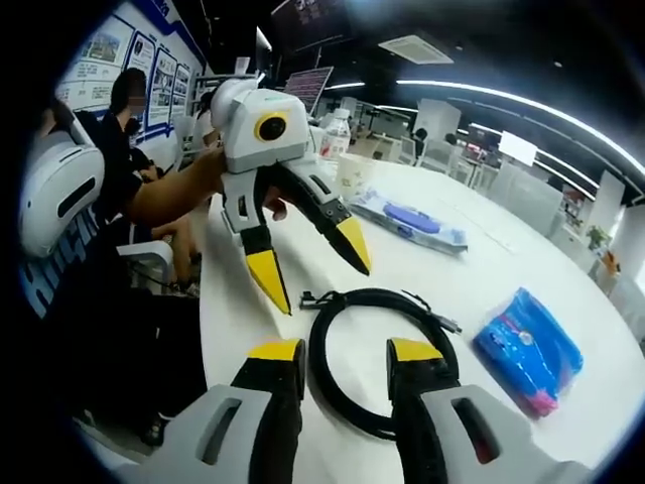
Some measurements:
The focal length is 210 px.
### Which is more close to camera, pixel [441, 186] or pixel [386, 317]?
Pixel [386, 317].

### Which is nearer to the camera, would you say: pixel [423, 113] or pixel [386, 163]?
Pixel [386, 163].

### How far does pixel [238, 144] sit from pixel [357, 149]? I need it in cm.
~523 centimetres.

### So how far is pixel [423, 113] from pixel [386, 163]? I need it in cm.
~457 centimetres.

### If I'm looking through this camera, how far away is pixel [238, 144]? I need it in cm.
~14 centimetres.

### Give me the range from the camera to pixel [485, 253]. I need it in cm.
~35 centimetres.

